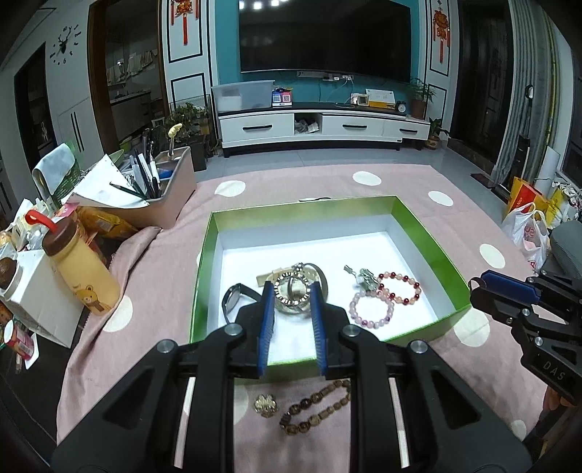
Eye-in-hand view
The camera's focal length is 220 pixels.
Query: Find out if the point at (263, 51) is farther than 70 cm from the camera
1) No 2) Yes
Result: 2
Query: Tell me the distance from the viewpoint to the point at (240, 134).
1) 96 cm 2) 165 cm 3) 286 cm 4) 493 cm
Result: 2
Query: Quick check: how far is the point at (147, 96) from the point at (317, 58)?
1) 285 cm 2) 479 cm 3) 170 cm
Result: 1
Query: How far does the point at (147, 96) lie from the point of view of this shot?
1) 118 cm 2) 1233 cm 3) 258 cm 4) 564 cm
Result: 3
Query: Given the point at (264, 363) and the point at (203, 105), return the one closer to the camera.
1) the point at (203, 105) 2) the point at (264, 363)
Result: 2
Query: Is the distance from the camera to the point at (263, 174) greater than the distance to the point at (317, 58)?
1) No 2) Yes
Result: 1
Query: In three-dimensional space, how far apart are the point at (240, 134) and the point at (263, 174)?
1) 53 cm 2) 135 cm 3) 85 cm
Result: 2
